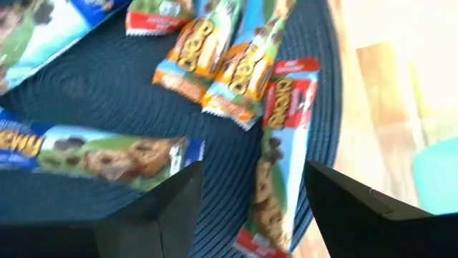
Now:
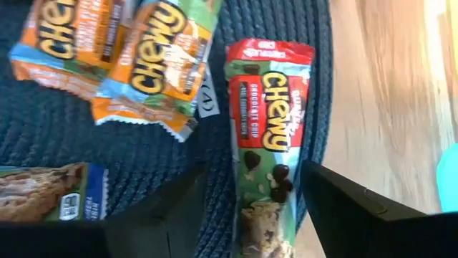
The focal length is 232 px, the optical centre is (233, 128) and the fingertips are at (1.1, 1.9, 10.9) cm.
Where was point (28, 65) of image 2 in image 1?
[163, 73]
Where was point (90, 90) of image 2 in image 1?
[193, 91]
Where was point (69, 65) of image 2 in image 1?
[188, 75]
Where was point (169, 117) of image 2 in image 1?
[241, 113]
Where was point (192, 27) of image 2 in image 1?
[266, 58]
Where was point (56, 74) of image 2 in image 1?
[177, 80]
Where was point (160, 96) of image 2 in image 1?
[242, 97]
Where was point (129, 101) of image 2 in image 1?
[223, 98]
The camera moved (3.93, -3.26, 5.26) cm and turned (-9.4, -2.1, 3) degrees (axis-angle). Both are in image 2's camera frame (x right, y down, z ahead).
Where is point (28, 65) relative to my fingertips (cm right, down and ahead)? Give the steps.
Same point in image 1: (163, 73)
Lens distortion: small
Corrected for the turn = (163, 73) rotated by (9.4, 2.1, -3) degrees = (165, 35)
Parallax in x = 165 - 28 = 137 px
Pixels from centre = 165 - 233 = -68 px
Depth = (focal length · move right - pixels from centre · move ahead) / parallax = (232 · 3.93 - (-68) · 5.26) / 137 = (911.76 - (-357.68)) / 137 = 1269.44 / 137 = 9.3 cm
Right of the camera = (x - centre x) · depth / focal length = (28 - 233) · 9.3 / 232 = -8.2 cm
Down from the camera = (y - centre y) · depth / focal length = (65 - 128) · 9.3 / 232 = -2.5 cm
Offset = (right, down, depth) - fingertips = (-8.2, -2.5, 9.3) - (1.1, 1.9, 10.9) = (-9.3, -4.4, -1.6) cm
Between the fingers? no
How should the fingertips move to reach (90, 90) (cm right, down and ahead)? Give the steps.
Same point in image 1: (193, 91)
Lens distortion: small
Corrected for the turn = (193, 91) rotated by (9.4, 2.1, -3) degrees = (197, 53)
Parallax in x = 197 - 90 = 107 px
Pixels from centre = 197 - 233 = -36 px
Depth = (focal length · move right - pixels from centre · move ahead) / parallax = (232 · 3.93 - (-36) · 5.26) / 107 = (911.76 - (-189.36)) / 107 = 1101.12 / 107 = 10.3 cm
Right of the camera = (x - centre x) · depth / focal length = (90 - 233) · 10.3 / 232 = -6.3 cm
Down from the camera = (y - centre y) · depth / focal length = (90 - 128) · 10.3 / 232 = -1.7 cm
Offset = (right, down, depth) - fingertips = (-6.3, -1.7, 10.3) - (1.1, 1.9, 10.9) = (-7.4, -3.6, -0.6) cm
Between the fingers? no
